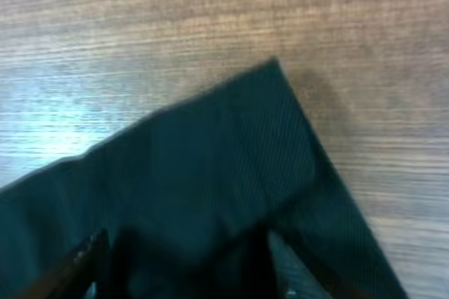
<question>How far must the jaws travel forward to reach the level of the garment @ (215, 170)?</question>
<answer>Approx. 21 millimetres.</answer>
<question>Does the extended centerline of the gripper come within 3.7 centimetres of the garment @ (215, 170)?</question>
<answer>Yes</answer>
